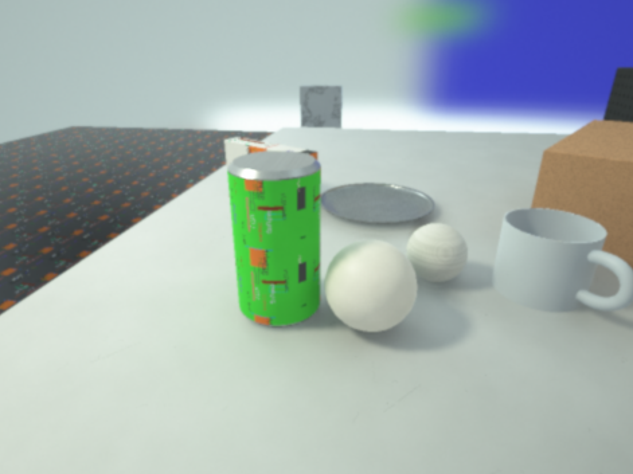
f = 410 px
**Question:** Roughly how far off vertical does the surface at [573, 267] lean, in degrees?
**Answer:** Around 0 degrees.

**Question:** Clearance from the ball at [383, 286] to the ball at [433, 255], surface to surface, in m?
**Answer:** Around 0.036 m.

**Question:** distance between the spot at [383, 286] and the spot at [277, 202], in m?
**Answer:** Around 0.089 m.

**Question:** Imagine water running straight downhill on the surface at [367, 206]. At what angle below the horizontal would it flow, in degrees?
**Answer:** Around 0 degrees.

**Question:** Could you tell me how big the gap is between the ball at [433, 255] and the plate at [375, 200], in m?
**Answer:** Around 0.083 m.

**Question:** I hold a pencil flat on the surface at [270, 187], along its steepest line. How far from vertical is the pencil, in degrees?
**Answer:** Around 0 degrees.

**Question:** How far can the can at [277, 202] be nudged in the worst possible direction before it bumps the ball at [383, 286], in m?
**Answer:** Around 0.006 m.

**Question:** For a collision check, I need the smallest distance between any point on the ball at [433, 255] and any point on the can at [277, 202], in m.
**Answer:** Around 0.085 m.

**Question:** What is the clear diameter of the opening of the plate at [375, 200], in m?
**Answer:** Around 0.143 m.

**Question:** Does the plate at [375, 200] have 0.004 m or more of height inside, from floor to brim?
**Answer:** Yes.

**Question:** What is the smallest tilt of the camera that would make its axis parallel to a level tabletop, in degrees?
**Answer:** Around 25 degrees.

